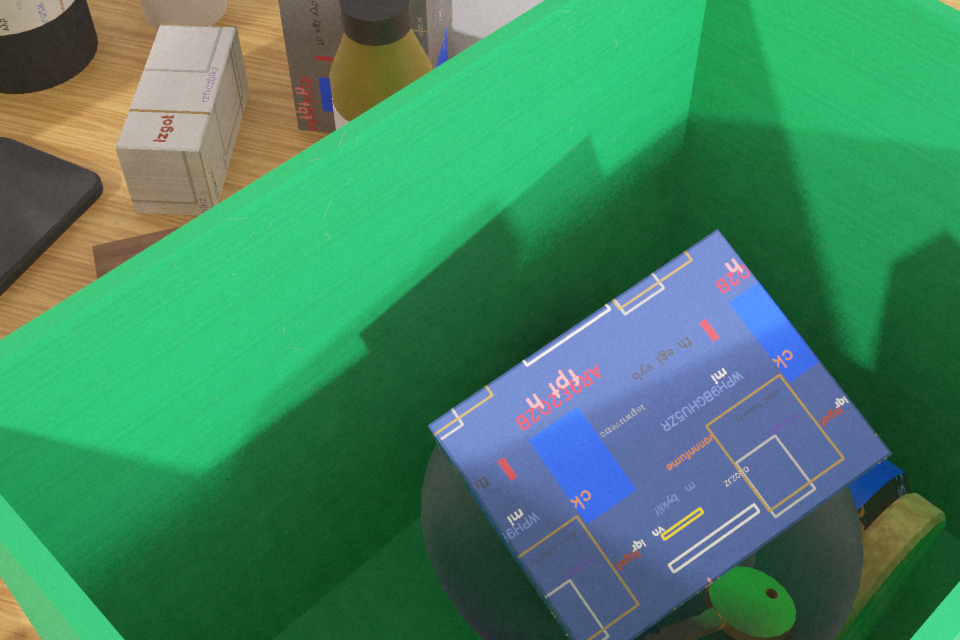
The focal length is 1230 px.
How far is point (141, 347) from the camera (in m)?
0.323
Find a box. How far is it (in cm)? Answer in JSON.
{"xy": [184, 120], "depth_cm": 60.2}
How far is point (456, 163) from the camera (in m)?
0.381
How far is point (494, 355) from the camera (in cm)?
47.6
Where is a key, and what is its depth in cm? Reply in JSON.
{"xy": [738, 609], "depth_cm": 36.5}
